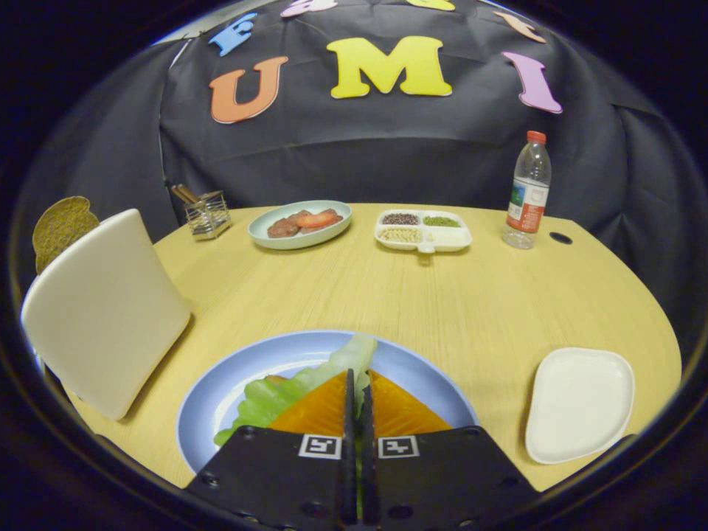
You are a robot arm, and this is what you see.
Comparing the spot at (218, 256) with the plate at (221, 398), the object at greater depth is the spot at (218, 256).
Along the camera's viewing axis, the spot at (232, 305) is 27.6 centimeters out.
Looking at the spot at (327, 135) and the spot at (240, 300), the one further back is the spot at (327, 135).
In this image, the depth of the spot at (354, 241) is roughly 41.0 centimeters.
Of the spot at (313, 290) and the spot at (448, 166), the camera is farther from the spot at (448, 166).
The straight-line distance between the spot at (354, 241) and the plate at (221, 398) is 33.8 centimeters.
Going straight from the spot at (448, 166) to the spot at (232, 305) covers 66.4 centimeters.
